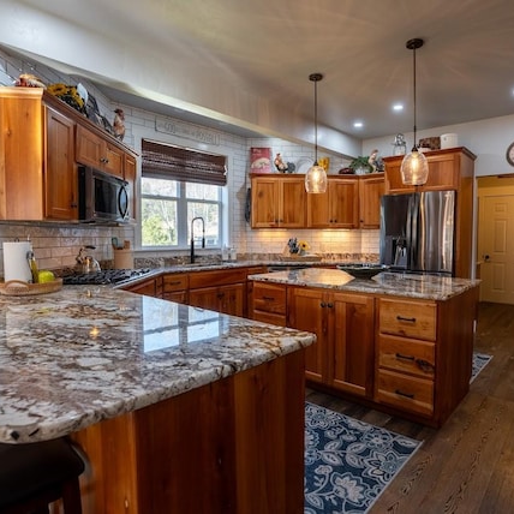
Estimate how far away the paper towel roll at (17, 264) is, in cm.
211.3
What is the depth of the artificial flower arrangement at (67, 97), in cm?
244.3
